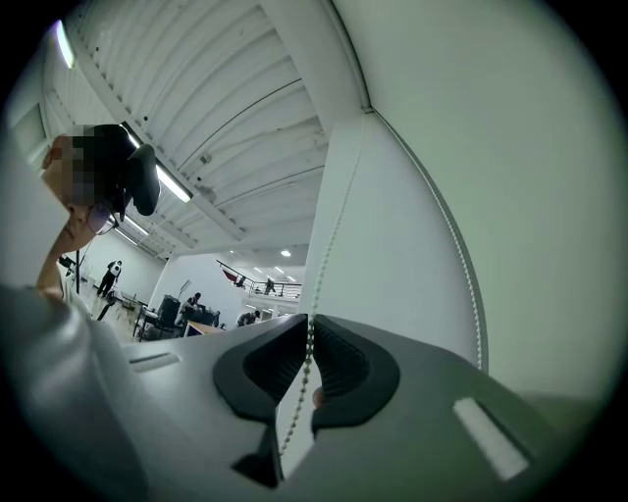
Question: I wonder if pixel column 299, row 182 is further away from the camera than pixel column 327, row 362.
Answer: yes

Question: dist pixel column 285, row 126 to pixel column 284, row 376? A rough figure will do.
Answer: 128 cm

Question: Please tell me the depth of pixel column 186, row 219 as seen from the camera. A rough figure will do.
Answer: 203 cm

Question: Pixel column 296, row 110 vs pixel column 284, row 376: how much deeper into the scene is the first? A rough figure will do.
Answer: 71 cm

